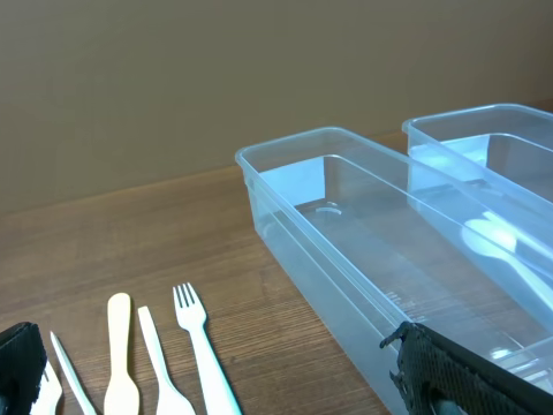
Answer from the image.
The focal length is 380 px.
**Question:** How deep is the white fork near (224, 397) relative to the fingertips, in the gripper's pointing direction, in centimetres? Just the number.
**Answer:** 11.3

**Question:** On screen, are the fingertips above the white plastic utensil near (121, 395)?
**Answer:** yes

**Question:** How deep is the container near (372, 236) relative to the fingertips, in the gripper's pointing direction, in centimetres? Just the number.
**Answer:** 28.3

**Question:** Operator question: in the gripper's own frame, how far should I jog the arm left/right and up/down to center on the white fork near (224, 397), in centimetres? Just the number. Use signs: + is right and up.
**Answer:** [+0.1, -17.1]

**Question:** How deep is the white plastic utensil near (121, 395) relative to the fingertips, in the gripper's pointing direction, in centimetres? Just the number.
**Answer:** 12.1

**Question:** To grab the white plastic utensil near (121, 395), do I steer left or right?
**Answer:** left

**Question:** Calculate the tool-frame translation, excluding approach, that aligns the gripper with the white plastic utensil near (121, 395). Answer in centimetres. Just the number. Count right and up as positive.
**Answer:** [-7.7, -18.2]

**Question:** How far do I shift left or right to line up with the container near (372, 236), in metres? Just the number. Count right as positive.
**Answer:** +0.164

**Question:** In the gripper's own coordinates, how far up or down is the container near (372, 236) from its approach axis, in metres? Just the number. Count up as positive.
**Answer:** -0.135

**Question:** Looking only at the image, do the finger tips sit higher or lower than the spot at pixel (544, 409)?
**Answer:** higher

